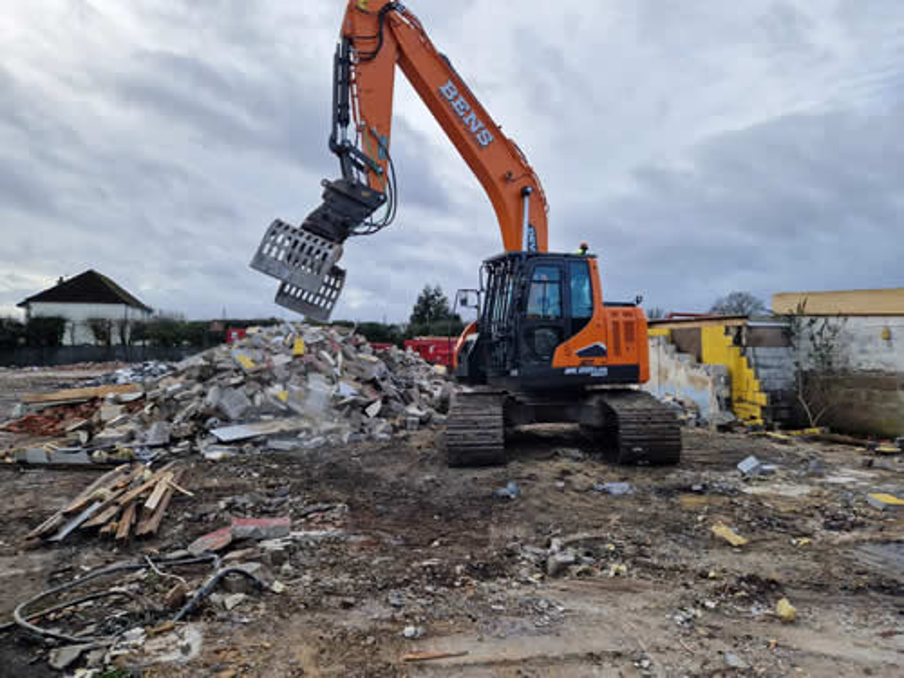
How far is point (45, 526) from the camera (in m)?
5.09
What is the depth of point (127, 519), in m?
5.05
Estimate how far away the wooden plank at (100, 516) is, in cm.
510.9
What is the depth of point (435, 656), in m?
2.93
